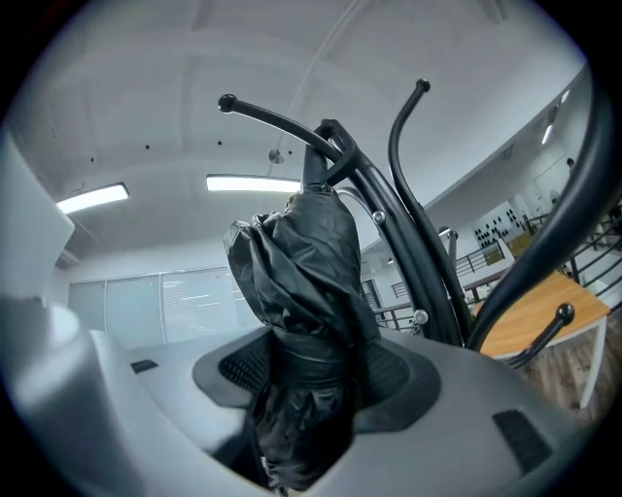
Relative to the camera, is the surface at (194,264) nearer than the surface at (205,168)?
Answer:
no
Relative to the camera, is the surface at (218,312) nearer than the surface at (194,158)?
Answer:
no
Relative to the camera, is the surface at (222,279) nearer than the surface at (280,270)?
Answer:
no
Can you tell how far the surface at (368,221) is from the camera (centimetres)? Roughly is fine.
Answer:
261 centimeters, roughly.
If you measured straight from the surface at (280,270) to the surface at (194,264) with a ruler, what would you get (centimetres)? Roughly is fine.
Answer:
That's roughly 300 centimeters.
